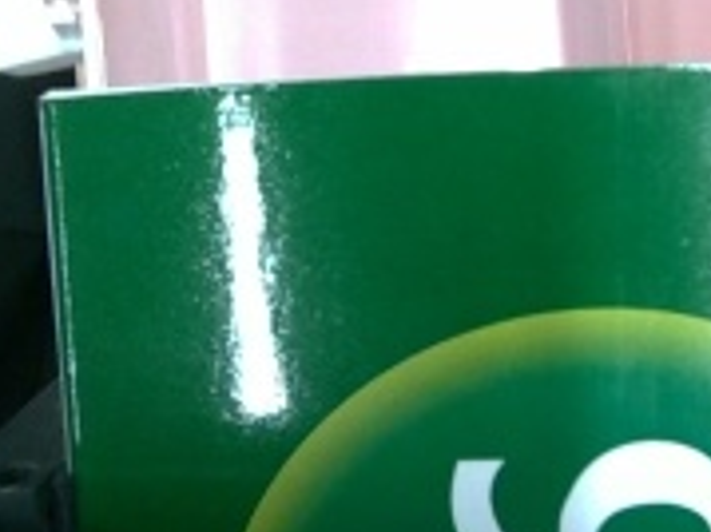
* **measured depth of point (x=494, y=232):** 6.5 cm.
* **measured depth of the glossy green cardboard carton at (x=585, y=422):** 6.5 cm.
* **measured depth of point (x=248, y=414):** 7.0 cm.
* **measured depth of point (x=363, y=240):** 6.7 cm.
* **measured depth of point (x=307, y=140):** 6.7 cm.
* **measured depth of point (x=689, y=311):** 6.3 cm.
